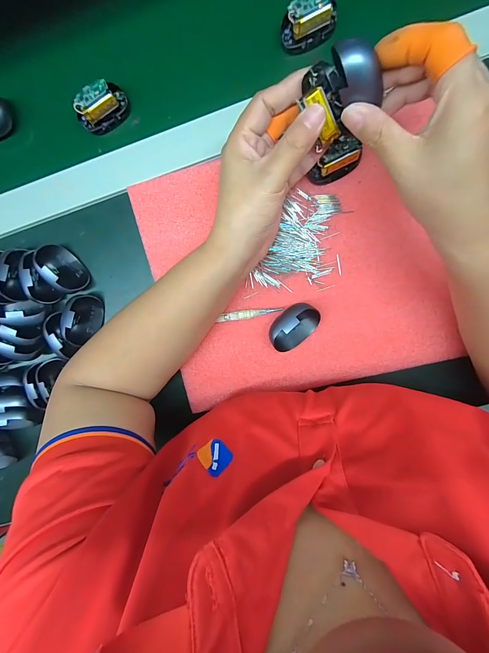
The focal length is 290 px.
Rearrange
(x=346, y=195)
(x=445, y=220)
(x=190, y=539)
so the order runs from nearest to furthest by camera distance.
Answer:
1. (x=190, y=539)
2. (x=445, y=220)
3. (x=346, y=195)

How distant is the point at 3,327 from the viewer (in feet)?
1.070

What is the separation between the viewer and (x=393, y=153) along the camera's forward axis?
20.2cm

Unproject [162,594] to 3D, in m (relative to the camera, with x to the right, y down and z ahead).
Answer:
(-0.043, 0.142, 0.156)

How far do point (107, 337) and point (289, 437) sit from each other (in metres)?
0.185

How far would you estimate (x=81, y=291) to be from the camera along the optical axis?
33.8 cm

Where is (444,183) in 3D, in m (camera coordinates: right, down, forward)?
(0.132, -0.094, 0.193)

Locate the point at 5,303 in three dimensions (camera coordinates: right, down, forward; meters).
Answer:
(-0.272, -0.026, 0.335)

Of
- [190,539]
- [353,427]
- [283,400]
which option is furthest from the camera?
[283,400]

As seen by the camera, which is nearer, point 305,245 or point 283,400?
point 283,400

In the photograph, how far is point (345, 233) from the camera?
1.004 ft

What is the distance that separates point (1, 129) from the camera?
12.35 inches

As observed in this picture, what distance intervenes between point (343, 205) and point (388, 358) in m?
0.171

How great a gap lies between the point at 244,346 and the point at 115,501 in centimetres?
18.9

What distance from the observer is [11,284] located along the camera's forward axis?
13.08 inches

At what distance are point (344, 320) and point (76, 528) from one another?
0.935 feet

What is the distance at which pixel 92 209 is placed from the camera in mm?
338

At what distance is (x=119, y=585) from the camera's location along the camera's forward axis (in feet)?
0.515

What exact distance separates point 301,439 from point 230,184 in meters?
0.210

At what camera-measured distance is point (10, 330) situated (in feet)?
1.087

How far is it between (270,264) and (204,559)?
0.829 ft

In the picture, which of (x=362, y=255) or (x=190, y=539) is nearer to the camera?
(x=190, y=539)

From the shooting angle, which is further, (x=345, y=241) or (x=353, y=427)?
(x=345, y=241)
